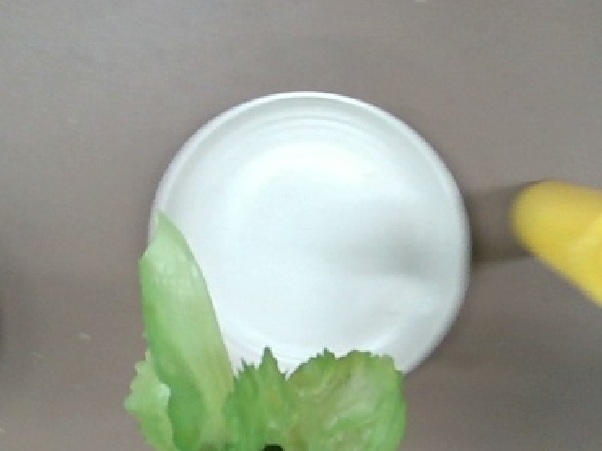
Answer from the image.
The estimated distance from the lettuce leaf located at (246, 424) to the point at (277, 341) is two hundred eighty-one millimetres.
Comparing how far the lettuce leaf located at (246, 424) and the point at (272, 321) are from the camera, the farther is the point at (272, 321).
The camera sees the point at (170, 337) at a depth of one hundred fifty millimetres.
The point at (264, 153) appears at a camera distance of four hundred eight millimetres.
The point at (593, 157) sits three hundred ninety-six millimetres from the camera.
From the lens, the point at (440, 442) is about four hundred thirty-eight millimetres away.
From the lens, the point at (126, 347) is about four hundred fifty millimetres away.
